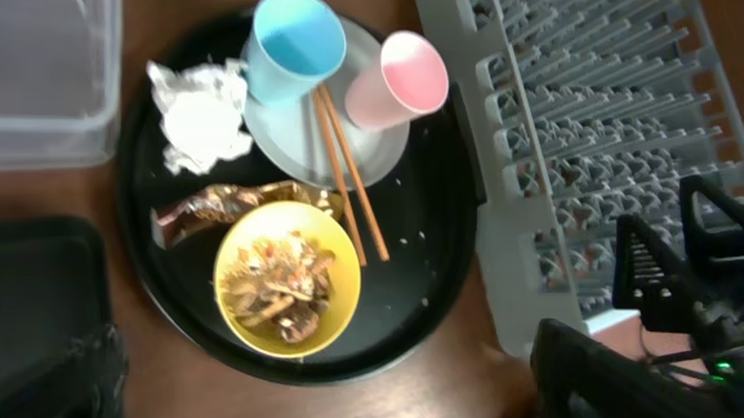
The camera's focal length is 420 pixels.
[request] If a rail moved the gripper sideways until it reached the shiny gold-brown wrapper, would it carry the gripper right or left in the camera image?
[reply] left
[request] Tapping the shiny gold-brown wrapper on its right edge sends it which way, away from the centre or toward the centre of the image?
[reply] away from the centre
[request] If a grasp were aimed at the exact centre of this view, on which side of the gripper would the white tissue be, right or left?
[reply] left
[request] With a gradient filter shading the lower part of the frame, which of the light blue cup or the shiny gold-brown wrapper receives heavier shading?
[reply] the shiny gold-brown wrapper
